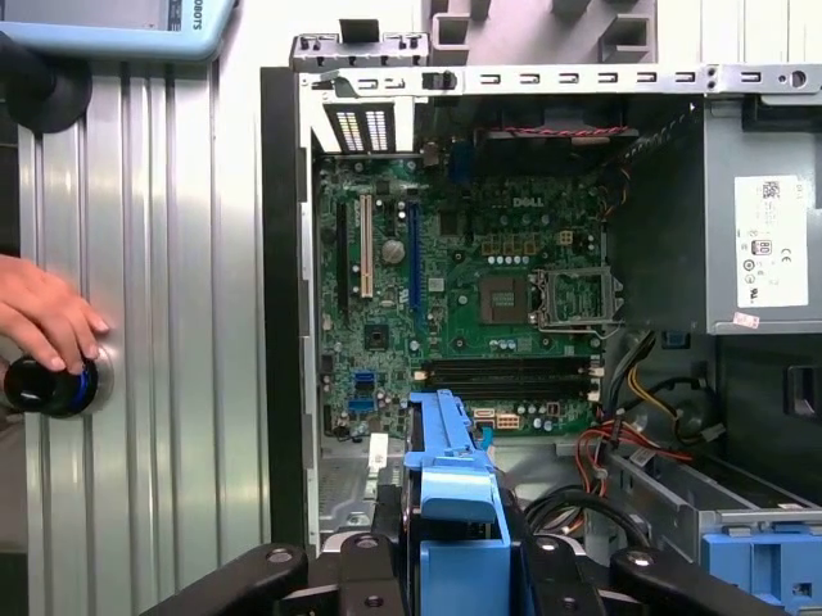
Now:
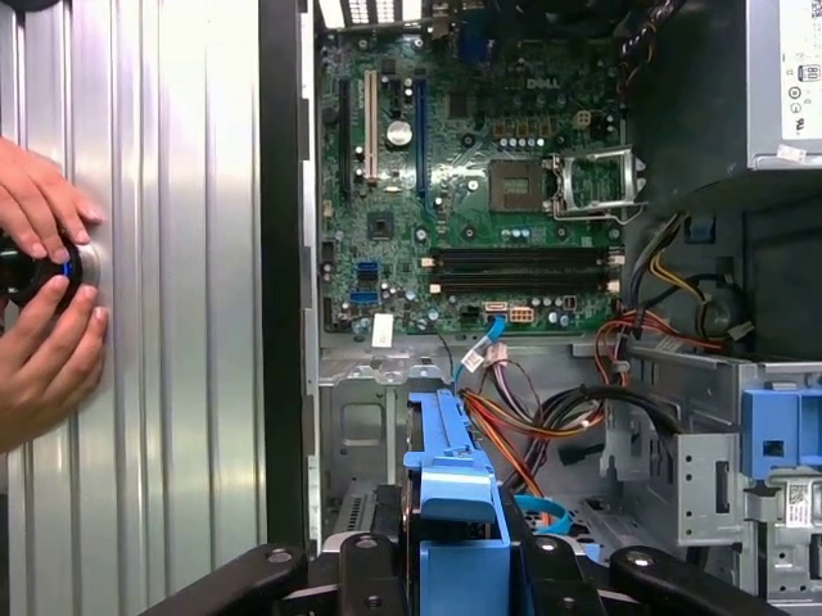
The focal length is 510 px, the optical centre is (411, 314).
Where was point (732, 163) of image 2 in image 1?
[694, 321]
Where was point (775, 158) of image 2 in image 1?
[731, 324]
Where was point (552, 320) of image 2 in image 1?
[537, 425]
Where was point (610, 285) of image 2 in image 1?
[591, 396]
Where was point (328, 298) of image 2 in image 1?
[327, 405]
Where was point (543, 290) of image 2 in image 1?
[529, 397]
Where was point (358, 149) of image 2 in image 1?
[355, 267]
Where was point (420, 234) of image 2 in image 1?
[413, 344]
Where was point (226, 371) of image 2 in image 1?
[233, 468]
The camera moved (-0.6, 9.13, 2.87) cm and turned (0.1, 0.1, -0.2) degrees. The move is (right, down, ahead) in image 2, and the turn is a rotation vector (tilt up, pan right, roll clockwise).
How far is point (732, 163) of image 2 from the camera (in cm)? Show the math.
In image 1: (694, 321)
Lens distortion: small
Corrected for the turn = (694, 321) rotated by (-0.1, -0.1, 0.2) degrees = (693, 323)
Disparity in y = 323 − 163 = 160 px
Pixels from centre = 323 − 314 = 9 px
Depth = (focal length × move down − pixels from centre × move ahead) / disparity = (510 × 9.13 − 9 × 2.87) / 160 = (4656.3 − 25.83) / 160 = 4630.47 / 160 = 28.9 cm
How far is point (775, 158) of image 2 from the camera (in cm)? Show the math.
In image 1: (731, 324)
Lens distortion: small
Corrected for the turn = (731, 324) rotated by (-0.1, -0.1, 0.2) degrees = (730, 326)
Disparity in y = 326 − 158 = 168 px
Pixels from centre = 326 − 314 = 12 px
Depth = (focal length × move down − pixels from centre × move ahead) / disparity = (510 × 9.13 − 12 × 2.87) / 168 = (4656.3 − 34.44) / 168 = 4621.86 / 168 = 27.5 cm
